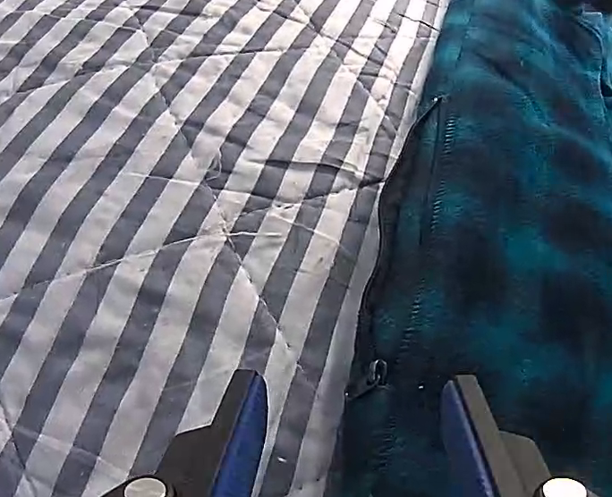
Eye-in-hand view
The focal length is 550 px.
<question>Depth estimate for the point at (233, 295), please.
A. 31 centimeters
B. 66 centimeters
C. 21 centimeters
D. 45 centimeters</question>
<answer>C.</answer>
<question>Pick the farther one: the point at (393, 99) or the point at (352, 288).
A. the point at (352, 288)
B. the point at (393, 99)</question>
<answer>B.</answer>
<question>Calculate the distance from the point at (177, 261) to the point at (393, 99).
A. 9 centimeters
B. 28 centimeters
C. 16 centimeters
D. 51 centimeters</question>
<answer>C.</answer>
